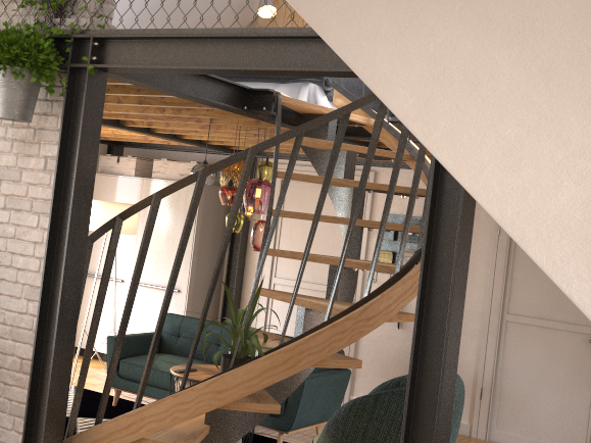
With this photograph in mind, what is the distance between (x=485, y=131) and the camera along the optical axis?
1.37 meters

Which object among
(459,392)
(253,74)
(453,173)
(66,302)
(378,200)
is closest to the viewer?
(453,173)

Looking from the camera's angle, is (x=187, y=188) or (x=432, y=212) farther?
(x=187, y=188)

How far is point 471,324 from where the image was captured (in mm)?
8226

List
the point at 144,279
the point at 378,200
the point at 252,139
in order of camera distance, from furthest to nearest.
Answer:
the point at 144,279
the point at 378,200
the point at 252,139

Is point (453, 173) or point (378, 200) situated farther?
point (378, 200)

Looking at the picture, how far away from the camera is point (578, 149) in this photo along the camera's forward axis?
1.29 m

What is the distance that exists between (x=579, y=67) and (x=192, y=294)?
319 inches

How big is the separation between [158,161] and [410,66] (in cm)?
824

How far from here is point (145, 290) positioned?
944cm

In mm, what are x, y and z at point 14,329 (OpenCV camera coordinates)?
(-1391, 533, 4506)

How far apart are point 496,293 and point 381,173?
1.62 metres

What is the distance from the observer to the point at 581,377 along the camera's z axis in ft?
25.2

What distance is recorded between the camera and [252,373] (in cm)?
418

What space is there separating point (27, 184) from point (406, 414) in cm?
231

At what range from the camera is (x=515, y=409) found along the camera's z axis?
7963mm

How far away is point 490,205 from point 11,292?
3.63 meters

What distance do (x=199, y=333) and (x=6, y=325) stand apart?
1.03m

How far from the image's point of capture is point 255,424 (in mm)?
4682

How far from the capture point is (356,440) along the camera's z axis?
16.5 ft

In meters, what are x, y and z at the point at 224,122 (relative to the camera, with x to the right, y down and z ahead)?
(-0.52, -0.72, 6.60)

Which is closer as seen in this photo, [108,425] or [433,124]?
[433,124]

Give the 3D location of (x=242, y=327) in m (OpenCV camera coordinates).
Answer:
(-0.25, 0.49, 4.23)
